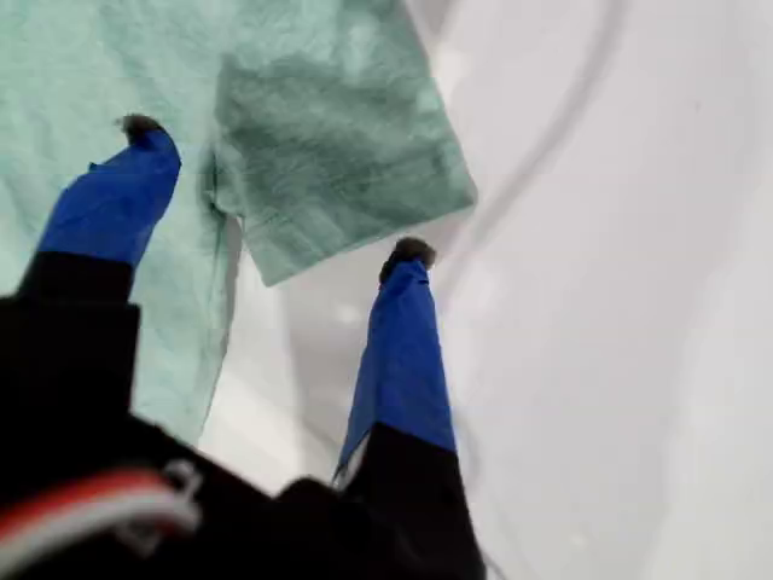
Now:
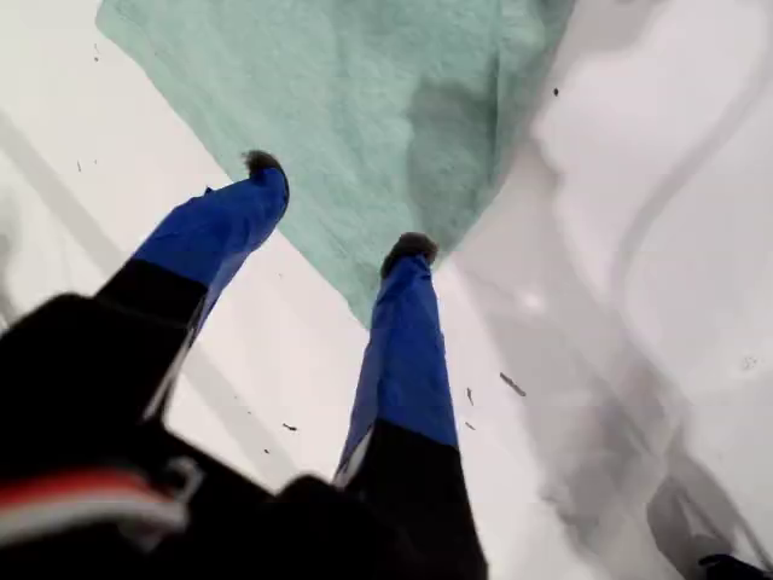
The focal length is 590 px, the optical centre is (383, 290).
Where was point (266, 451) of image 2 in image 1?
out of view
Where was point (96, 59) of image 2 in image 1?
out of view
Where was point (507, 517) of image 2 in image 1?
out of view
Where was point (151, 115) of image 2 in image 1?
out of view
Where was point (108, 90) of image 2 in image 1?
out of view
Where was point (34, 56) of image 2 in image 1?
out of view
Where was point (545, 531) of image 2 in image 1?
out of view
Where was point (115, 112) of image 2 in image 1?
out of view
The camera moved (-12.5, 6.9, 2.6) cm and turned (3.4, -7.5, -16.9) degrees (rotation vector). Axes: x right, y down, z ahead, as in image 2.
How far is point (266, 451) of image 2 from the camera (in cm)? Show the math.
Match in image 1: out of view, so can't triangulate
Depth ≈ 39.9 cm
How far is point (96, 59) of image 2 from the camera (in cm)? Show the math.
Match in image 1: out of view, so can't triangulate
Depth ≈ 38.8 cm
